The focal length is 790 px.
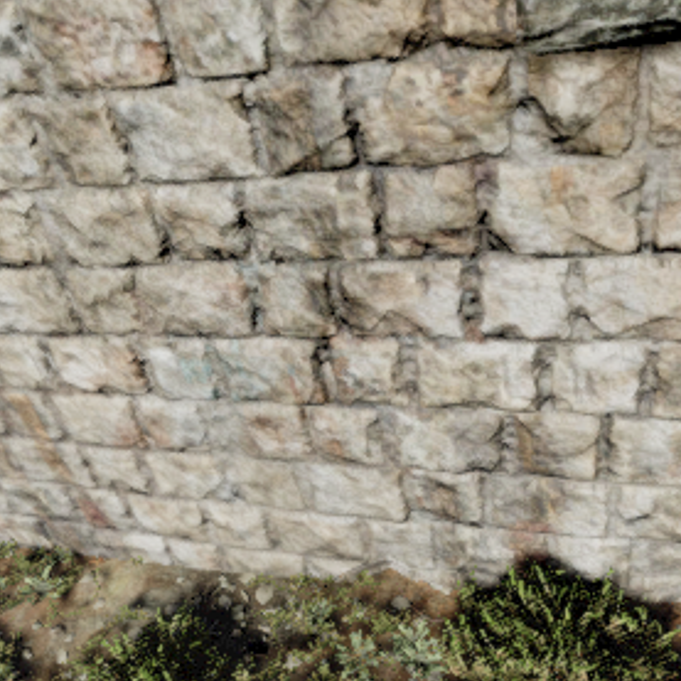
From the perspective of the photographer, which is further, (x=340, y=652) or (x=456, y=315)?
(x=340, y=652)

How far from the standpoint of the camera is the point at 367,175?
358 centimetres

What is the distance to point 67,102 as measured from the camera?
12.0 feet

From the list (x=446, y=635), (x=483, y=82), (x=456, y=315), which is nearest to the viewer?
(x=483, y=82)

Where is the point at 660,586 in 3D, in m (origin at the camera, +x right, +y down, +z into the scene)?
(1.87, 1.47, 4.85)

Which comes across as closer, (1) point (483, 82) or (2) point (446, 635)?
(1) point (483, 82)

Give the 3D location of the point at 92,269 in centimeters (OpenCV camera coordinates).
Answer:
(-139, -39, 427)

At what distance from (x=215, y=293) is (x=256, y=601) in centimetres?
252

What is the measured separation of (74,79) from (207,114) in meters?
0.66

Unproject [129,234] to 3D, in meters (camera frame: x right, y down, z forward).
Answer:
(-1.13, -0.55, 4.07)

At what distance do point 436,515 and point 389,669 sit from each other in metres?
1.02

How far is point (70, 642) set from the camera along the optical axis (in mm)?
5583

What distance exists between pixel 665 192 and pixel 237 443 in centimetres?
279

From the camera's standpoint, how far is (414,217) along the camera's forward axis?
366 cm

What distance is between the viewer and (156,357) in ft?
15.0

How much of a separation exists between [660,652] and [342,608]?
1948 mm

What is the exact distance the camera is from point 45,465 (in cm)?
558

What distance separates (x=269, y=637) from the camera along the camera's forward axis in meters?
5.19

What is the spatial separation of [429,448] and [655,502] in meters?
1.23

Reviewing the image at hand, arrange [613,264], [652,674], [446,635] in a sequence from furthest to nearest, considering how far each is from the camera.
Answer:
1. [446,635]
2. [652,674]
3. [613,264]

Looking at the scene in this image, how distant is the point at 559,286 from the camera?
3.73 metres

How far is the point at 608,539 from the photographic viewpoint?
15.4 ft

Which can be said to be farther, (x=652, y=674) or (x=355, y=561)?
(x=355, y=561)
